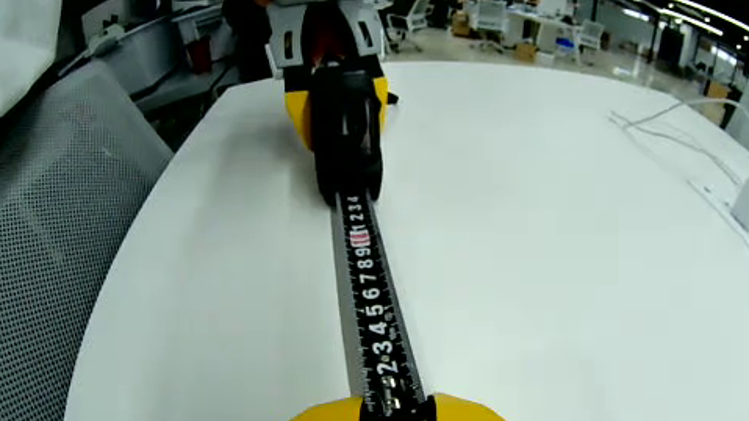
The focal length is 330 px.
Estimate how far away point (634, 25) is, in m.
3.539
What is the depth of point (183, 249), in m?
0.197
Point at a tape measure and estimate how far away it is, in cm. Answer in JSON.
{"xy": [374, 331], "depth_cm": 13.9}
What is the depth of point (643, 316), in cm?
14.7
